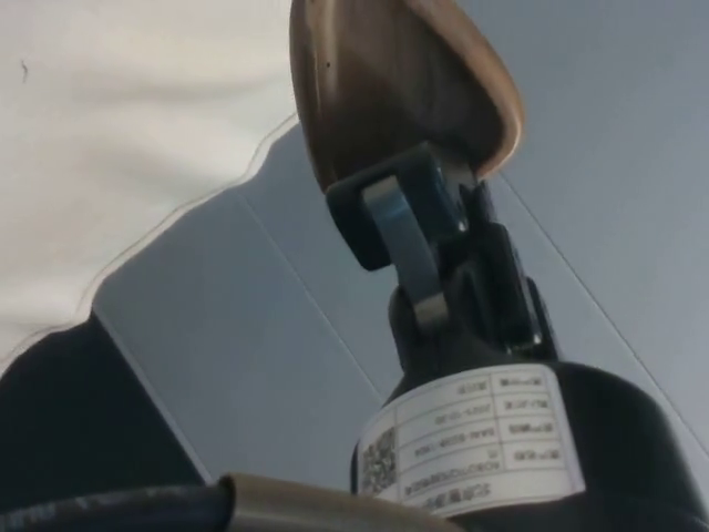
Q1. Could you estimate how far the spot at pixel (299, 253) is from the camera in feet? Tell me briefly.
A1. Estimated at 4.1 feet.

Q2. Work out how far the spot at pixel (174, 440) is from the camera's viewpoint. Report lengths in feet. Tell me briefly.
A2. Estimated at 4.8 feet.

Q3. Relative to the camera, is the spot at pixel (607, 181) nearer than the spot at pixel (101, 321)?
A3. yes

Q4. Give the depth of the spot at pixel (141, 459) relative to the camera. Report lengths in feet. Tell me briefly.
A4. Its depth is about 4.7 feet.

